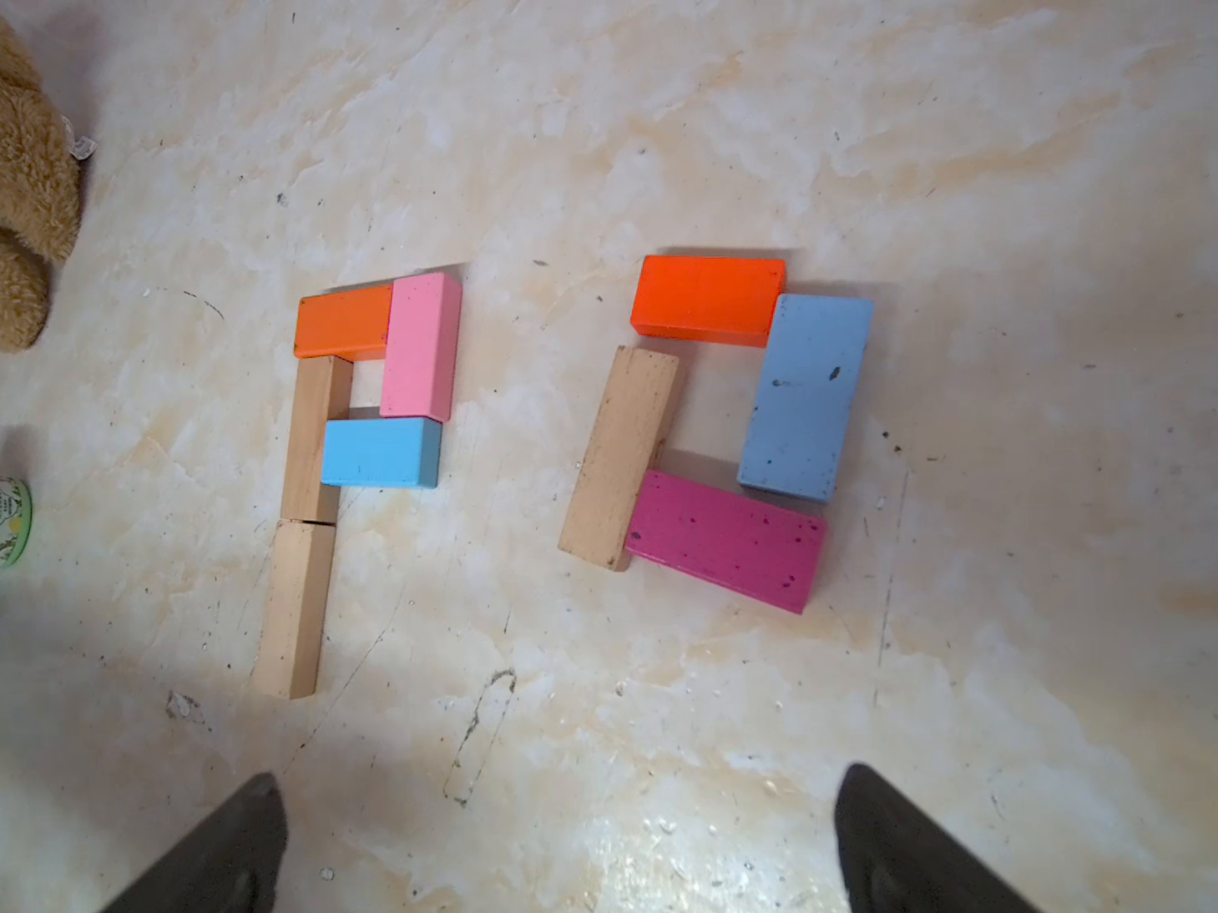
Length of the magenta block at <740, 544>? Round it. Reply in plain English. The longest side of the magenta block at <740, 544> is approximately 6 cm.
At what distance from the camera does the blue block at <819, 325> appear? Round it. Reply in plain English. The blue block at <819, 325> has a depth from the camera of 18 cm.
How far from the camera would you say the orange block at <702, 297> is? Round it. Reply in plain English. In camera coordinates, the orange block at <702, 297> has a depth of 20 cm.
What distance is the magenta block at <740, 544> from the camera at? Round it. Reply in plain English. The distance between the lens and the magenta block at <740, 544> is 18 cm.
